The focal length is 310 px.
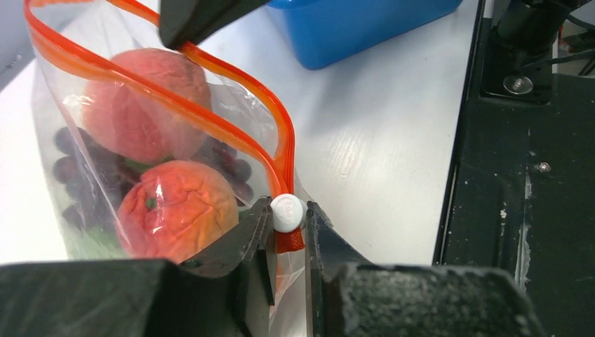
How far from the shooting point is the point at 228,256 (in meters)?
0.080

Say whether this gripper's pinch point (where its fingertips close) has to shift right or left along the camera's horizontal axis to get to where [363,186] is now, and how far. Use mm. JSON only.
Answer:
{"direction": "right", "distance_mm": 70}

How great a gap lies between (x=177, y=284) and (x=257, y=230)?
0.209 ft

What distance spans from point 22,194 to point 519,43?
0.654m

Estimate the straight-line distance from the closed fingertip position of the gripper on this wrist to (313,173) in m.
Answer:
0.193

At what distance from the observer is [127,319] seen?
3.0 centimetres

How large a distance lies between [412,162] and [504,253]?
11.9 cm

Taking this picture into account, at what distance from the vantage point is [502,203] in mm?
292

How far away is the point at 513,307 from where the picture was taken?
31mm

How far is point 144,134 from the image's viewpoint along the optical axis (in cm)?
19.0

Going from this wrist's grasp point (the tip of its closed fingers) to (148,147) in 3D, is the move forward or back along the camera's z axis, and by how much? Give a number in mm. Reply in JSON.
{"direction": "forward", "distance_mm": 43}

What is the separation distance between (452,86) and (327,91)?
0.154m

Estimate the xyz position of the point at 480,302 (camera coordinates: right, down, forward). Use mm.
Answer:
(18, 13, 31)

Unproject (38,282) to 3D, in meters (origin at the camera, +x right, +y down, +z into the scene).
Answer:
(-0.028, 0.012, 0.032)

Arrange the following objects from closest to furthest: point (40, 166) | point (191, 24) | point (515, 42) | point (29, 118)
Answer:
point (191, 24)
point (515, 42)
point (40, 166)
point (29, 118)

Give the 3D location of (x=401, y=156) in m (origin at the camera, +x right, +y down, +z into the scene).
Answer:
(0.110, -0.018, 0.335)

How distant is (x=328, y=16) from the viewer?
1.098ft

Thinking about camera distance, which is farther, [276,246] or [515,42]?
[515,42]

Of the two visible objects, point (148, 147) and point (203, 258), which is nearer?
point (203, 258)

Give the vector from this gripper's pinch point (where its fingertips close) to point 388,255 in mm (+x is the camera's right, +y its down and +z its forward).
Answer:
(87, 63, 138)

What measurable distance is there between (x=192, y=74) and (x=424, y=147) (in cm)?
25.2

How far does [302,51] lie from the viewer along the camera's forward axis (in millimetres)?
379

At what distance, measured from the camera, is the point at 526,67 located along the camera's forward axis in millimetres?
347

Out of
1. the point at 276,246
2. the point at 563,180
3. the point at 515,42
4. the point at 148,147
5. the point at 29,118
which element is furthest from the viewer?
the point at 29,118

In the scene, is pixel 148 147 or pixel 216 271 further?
pixel 148 147

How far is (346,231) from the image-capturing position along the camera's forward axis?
0.305m

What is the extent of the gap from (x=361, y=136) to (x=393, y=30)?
0.164 meters
